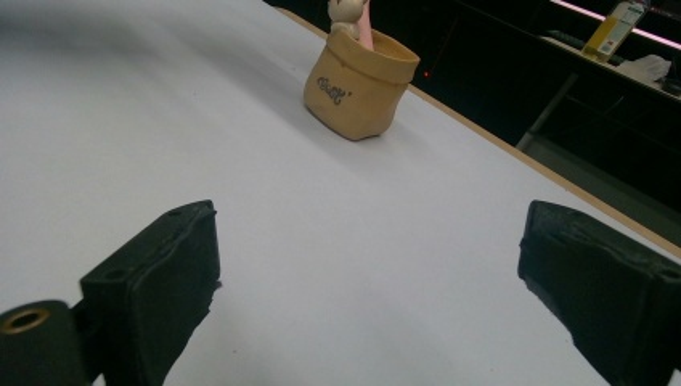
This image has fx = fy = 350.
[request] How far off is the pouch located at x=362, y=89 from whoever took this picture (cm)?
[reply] 27.6 centimeters
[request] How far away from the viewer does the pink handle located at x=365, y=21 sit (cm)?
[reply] 28.6 centimeters
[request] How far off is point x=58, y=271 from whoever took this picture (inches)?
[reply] 5.5 inches
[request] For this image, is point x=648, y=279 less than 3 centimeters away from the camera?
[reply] no
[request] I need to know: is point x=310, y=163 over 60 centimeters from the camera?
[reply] no
